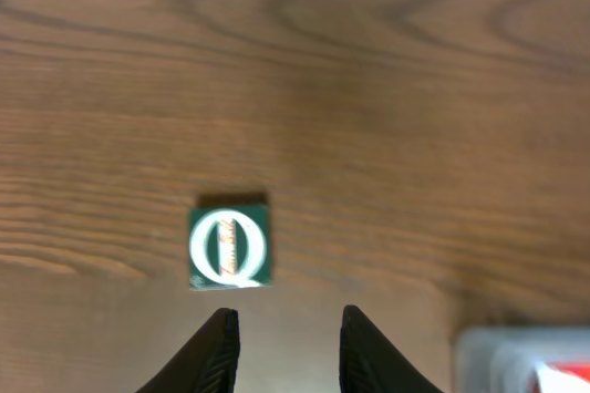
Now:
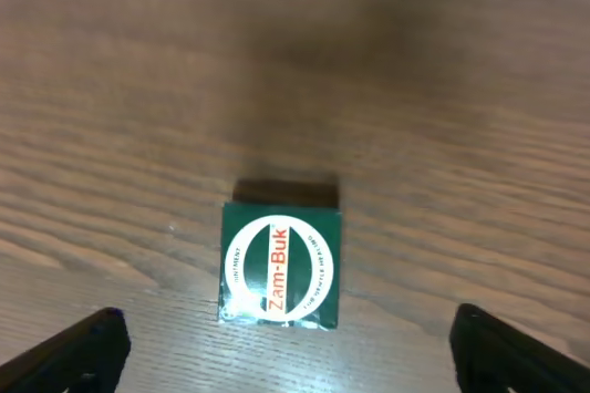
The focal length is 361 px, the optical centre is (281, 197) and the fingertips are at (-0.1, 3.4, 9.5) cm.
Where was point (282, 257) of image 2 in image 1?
[232, 240]
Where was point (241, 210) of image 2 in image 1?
[201, 213]
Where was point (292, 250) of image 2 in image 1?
[237, 235]
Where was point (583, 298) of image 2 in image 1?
[438, 251]
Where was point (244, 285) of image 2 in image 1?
[205, 260]
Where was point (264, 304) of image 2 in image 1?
[219, 271]
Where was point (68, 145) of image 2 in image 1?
[80, 185]
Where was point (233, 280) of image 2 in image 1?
[197, 258]
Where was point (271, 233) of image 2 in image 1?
[223, 224]
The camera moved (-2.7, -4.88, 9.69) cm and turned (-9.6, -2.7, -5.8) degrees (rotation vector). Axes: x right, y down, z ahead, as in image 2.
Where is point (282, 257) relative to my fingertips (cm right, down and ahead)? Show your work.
Same point in image 1: (232, 240)
Lens distortion: small
Corrected for the turn = (232, 240) rotated by (9.6, 2.7, 5.8) degrees = (248, 175)
Disparity in y = 175 - 257 = -82 px
Pixels from centre = 175 - 197 = -22 px
Depth = (focal length × move down - pixels from centre × move ahead) / disparity = (361 × (-4.88) - (-22) × 9.69) / (-82) = (-1761.68 - (-213.18)) / (-82) = -1548.5 / (-82) = 18.9 cm
Right of the camera = (x - centre x) × depth / focal length = (282 - 281) × 18.9 / 361 = 0.1 cm
Down from the camera = (y - centre y) × depth / focal length = (257 - 197) × 18.9 / 361 = 3.1 cm
From the fingertips = (right, down, depth) - fingertips = (0.1, 3.1, 18.9) - (-0.1, 3.4, 9.5) = (0.2, -0.3, 9.4) cm
Would closing now pinch that exact spot? no
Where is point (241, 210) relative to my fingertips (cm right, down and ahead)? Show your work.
Same point in image 1: (201, 213)
Lens distortion: small
Corrected for the turn = (201, 213) rotated by (9.6, 2.7, 5.8) degrees = (220, 145)
Disparity in y = 145 - 210 = -65 px
Pixels from centre = 145 - 197 = -52 px
Depth = (focal length × move down - pixels from centre × move ahead) / disparity = (361 × (-4.88) - (-52) × 9.69) / (-65) = (-1761.68 - (-503.88)) / (-65) = -1257.8 / (-65) = 19.4 cm
Right of the camera = (x - centre x) × depth / focal length = (241 - 281) × 19.4 / 361 = -2.1 cm
Down from the camera = (y - centre y) × depth / focal length = (210 - 197) × 19.4 / 361 = 0.7 cm
From the fingertips = (right, down, depth) - fingertips = (-2.1, 0.7, 19.4) - (-0.1, 3.4, 9.5) = (-2.0, -2.7, 9.9) cm
Would closing now pinch that exact spot? no
